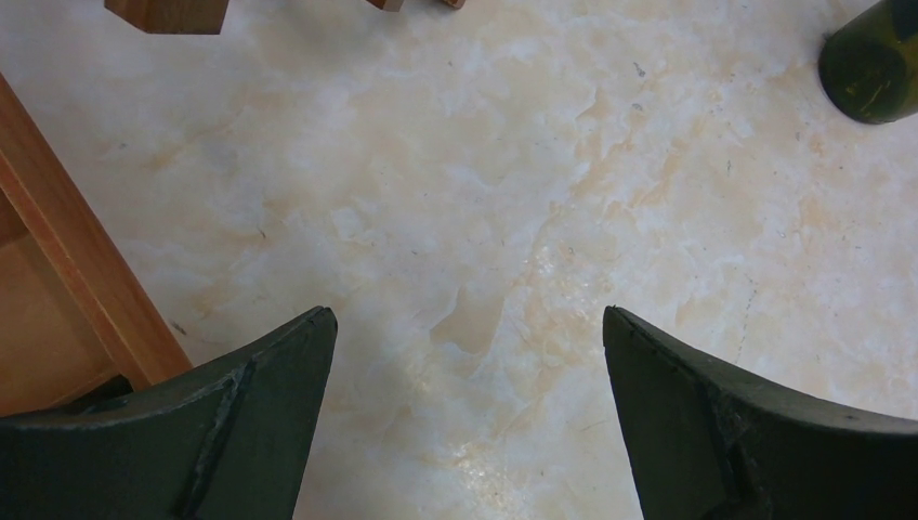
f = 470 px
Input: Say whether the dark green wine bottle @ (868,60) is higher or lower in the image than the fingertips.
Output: Higher.
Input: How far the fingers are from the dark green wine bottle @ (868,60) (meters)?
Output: 0.319 m.
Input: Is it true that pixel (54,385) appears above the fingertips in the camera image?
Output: No.
